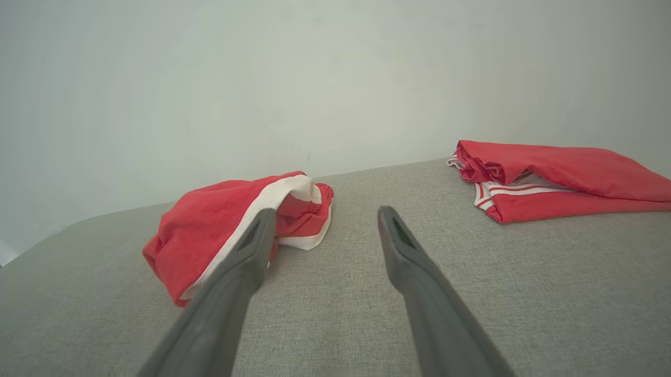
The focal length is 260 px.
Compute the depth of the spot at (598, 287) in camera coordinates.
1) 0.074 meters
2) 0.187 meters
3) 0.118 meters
2)
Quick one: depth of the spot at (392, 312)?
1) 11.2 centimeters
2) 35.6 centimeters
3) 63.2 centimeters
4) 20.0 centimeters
4)
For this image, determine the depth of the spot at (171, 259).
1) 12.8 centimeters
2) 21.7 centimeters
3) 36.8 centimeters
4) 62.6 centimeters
2)
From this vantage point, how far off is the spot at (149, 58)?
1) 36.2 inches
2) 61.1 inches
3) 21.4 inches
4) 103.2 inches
3)
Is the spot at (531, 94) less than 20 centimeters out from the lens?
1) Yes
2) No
2)
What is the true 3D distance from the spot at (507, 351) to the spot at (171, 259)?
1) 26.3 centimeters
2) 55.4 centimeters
1)
